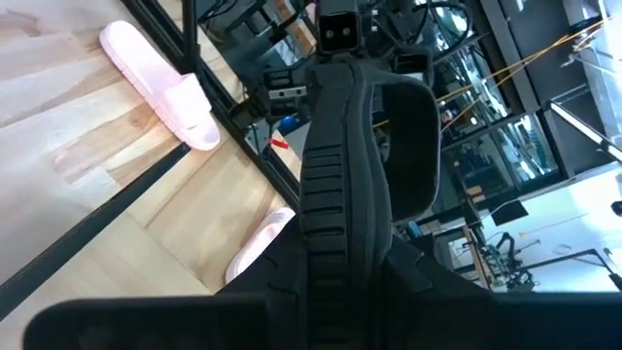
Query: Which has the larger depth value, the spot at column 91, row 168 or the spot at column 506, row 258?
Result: The spot at column 506, row 258.
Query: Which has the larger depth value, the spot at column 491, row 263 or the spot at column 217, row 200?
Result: The spot at column 491, row 263.
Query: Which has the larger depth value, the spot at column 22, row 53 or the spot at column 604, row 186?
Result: The spot at column 604, row 186.
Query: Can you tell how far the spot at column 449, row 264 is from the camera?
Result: 335 centimetres.
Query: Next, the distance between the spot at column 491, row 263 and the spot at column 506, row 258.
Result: 44 centimetres.
